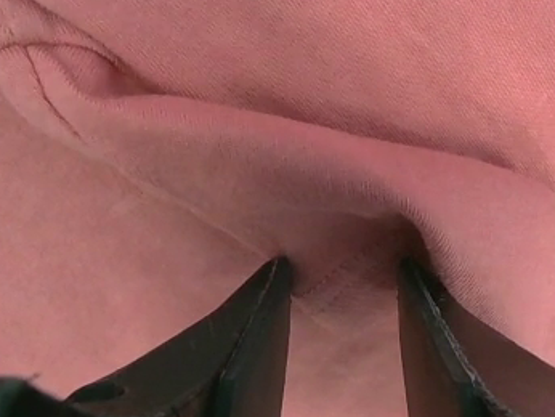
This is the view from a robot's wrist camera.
depth at the surface at 291,23 - 13.2 centimetres
farther of the surface at 28,319 and the surface at 464,241 - the surface at 28,319
the surface at 8,18 depth estimate - 12.5 centimetres
depth at the surface at 332,165 - 13.4 centimetres
